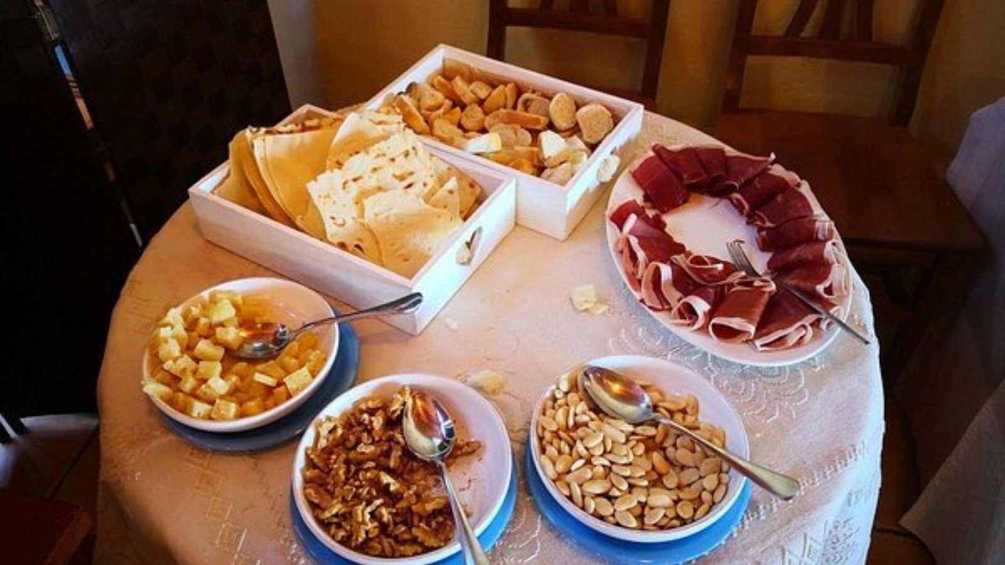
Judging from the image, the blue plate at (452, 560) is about 17.4 cm long.
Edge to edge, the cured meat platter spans 27.3 cm.
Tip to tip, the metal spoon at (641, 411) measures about 21.6 cm.
